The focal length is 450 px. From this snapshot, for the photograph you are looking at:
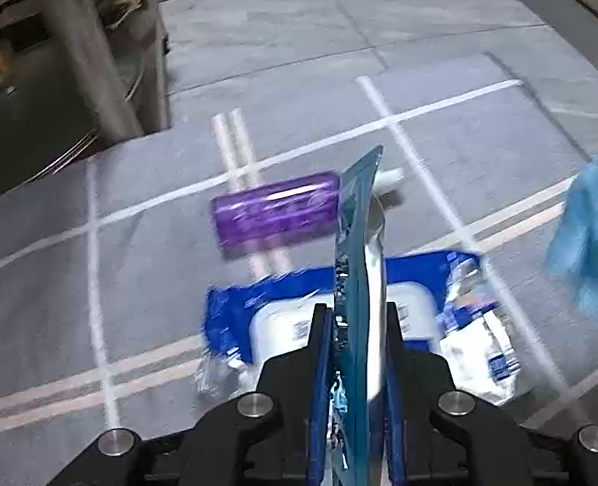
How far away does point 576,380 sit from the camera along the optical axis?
0.713 feet

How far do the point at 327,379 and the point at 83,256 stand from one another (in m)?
0.270

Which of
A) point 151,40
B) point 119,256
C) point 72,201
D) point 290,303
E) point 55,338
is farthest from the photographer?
point 151,40

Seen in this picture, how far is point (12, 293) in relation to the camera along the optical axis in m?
0.291

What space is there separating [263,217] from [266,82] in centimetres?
55.7

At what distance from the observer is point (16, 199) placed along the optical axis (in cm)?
34.2

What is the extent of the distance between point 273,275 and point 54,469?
19.0 centimetres

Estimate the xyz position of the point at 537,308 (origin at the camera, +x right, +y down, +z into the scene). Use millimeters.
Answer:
(145, 42, 246)

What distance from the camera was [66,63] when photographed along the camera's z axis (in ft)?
0.972

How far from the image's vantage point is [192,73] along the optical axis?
80.9cm

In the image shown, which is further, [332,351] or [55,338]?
[55,338]

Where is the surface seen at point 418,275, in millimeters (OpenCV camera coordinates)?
(67, 19, 247)

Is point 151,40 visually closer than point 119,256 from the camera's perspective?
No

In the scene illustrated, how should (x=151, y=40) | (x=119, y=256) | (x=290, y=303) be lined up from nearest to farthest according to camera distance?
(x=290, y=303)
(x=119, y=256)
(x=151, y=40)

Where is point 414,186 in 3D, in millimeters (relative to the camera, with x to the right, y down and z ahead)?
(82, -40, 309)

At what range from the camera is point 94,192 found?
0.335 meters

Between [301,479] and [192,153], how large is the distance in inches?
12.42

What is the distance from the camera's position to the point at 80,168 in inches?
13.84

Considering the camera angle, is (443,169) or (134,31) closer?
(443,169)

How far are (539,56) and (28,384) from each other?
0.957 m

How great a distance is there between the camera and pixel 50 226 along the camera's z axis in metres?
0.322

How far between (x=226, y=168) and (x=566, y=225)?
253 mm

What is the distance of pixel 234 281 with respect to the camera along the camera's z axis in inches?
11.14
